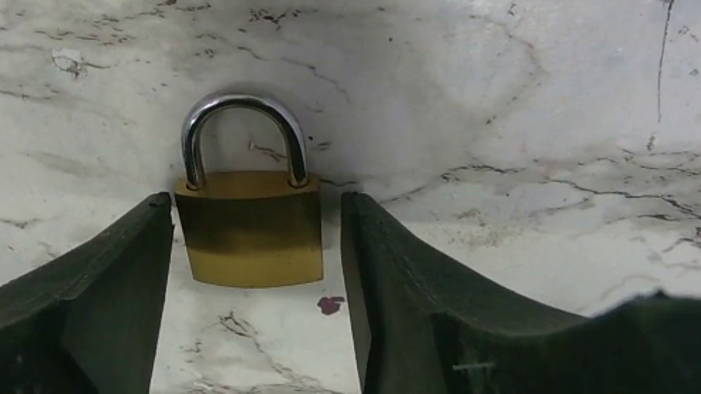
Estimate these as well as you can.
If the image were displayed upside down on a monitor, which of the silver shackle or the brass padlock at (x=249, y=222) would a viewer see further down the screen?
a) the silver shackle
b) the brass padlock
a

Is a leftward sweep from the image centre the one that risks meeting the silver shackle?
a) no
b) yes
b

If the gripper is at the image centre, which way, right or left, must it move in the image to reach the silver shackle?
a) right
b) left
b

